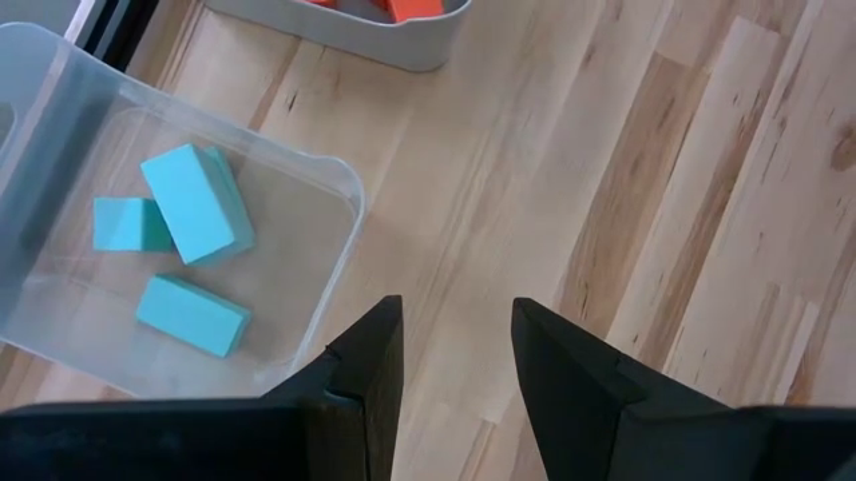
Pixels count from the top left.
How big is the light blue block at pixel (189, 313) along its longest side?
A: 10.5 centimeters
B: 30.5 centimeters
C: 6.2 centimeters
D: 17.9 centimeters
C

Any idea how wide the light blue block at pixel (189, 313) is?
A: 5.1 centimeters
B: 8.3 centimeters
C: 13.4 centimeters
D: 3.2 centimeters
D

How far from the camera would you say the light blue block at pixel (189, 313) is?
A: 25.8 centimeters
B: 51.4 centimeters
A

